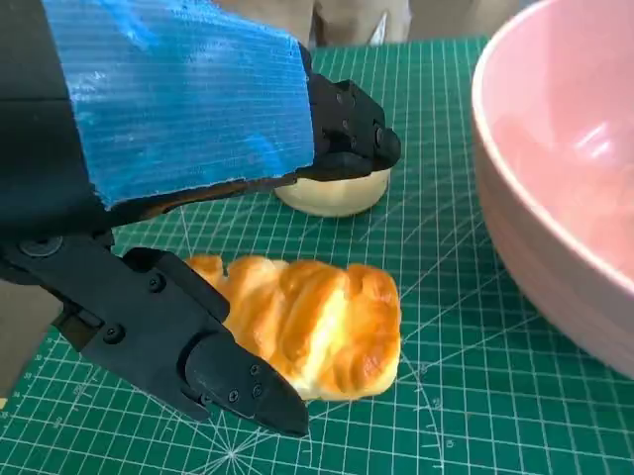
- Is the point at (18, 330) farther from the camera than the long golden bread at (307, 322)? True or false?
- True
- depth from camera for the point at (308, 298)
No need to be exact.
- 153 mm
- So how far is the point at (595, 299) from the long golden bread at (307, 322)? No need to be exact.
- 90 mm
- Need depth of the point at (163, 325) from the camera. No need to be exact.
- 82 mm
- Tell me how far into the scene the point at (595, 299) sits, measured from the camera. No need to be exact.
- 96 mm
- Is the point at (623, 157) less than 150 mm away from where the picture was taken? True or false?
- False
